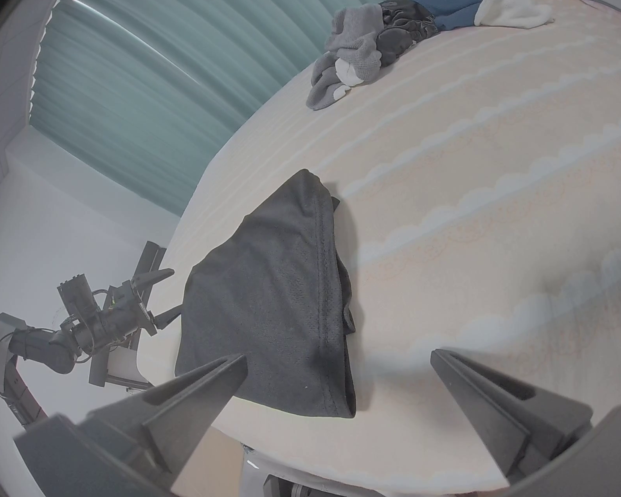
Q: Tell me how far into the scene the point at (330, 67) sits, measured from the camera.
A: Roughly 34.9 cm.
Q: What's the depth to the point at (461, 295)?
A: Roughly 8.8 cm from the viewpoint.
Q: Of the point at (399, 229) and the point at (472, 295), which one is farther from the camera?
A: The point at (399, 229).
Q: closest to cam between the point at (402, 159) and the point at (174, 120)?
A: The point at (402, 159) is nearer.
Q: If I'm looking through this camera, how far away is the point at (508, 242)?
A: Depth: 8.0 cm.
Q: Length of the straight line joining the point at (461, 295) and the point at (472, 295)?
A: About 0.6 cm, straight-line.
